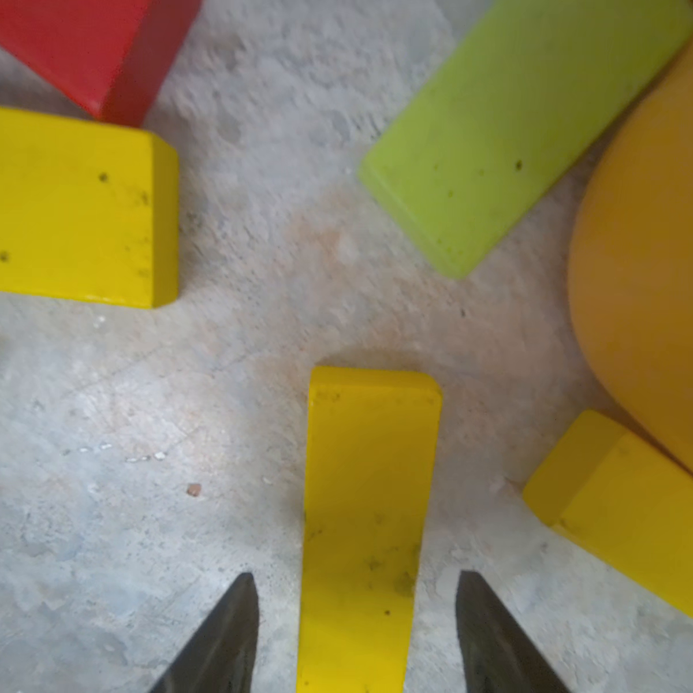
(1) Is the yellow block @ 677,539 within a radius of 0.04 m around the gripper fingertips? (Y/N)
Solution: N
